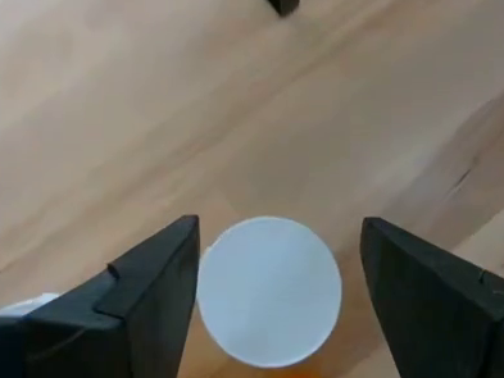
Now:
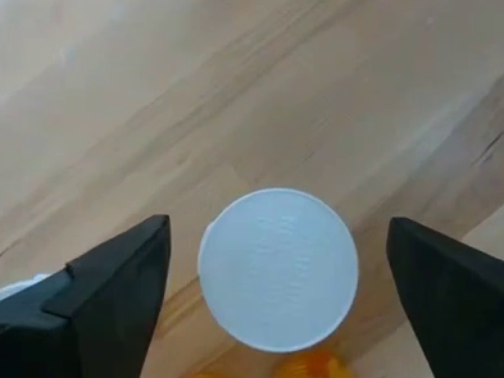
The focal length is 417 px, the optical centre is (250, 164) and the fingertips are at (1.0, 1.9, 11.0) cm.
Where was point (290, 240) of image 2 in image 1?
[280, 265]
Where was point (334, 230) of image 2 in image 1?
[319, 255]
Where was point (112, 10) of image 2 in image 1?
[114, 45]
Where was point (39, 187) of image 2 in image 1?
[36, 210]
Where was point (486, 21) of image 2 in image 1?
[457, 67]
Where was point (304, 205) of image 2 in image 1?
[293, 232]
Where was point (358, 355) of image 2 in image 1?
[338, 376]
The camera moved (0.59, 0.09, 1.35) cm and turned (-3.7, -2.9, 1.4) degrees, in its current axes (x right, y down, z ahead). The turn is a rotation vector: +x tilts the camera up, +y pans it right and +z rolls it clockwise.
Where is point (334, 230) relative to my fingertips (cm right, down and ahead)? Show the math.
Same point in image 1: (319, 255)
Lens distortion: small
With the camera's turn undone = (319, 255) rotated by (3.7, 2.9, -1.4) degrees = (342, 226)
Shift in x = 342 - 334 = 8 px, too small to triangulate
Depth ~ 9.6 cm
Right of the camera = (x - centre x) * depth / focal length = (334 - 250) * 9.6 / 417 = 1.9 cm
Down from the camera = (y - centre y) * depth / focal length = (230 - 164) * 9.6 / 417 = 1.5 cm
From the fingertips = (right, down, depth) - fingertips = (1.9, 1.5, 9.6) - (1.0, 1.9, 11.0) = (0.9, -0.4, -1.4) cm
Would the fingertips close on that exact spot? yes
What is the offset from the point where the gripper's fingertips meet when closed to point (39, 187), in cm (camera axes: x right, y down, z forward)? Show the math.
Same point in image 1: (36, 210)
Lens distortion: small
With the camera's turn undone = (36, 210) rotated by (3.7, 2.9, -1.4) degrees = (64, 187)
Shift in x = 64 - 39 = 25 px
Pixels from centre = 64 - 250 = -186 px
Depth = (focal length * move right - pixels from centre * move ahead) / shift = (417 * 0.59 - (-186) * 1.35) / 25 = (246.03 - (-251.1)) / 25 = 497.13 / 25 = 19.9 cm
Right of the camera = (x - centre x) * depth / focal length = (39 - 250) * 19.9 / 417 = -10.1 cm
Down from the camera = (y - centre y) * depth / focal length = (187 - 164) * 19.9 / 417 = 1.1 cm
From the fingertips = (right, down, depth) - fingertips = (-10.1, 1.1, 19.9) - (1.0, 1.9, 11.0) = (-11.1, -0.8, 8.9) cm
Would the fingertips close on that exact spot? no
